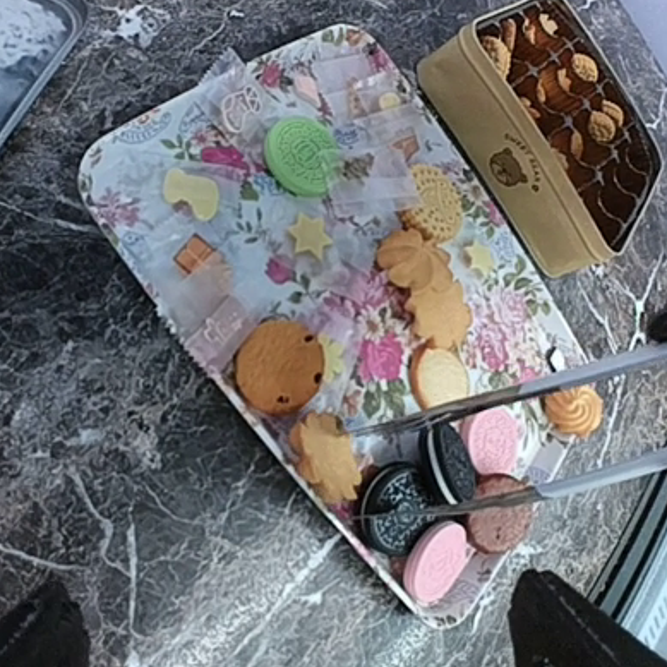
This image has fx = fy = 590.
1. True or false: from the camera, it is false that the green cookie at (299, 146) is left of the pink cookie at (441, 552)?
false
2. Looking from the camera, where would a wedge on the green cookie at (299, 146) stop it from drifting sideways into the pink cookie at (441, 552), left or right?
right
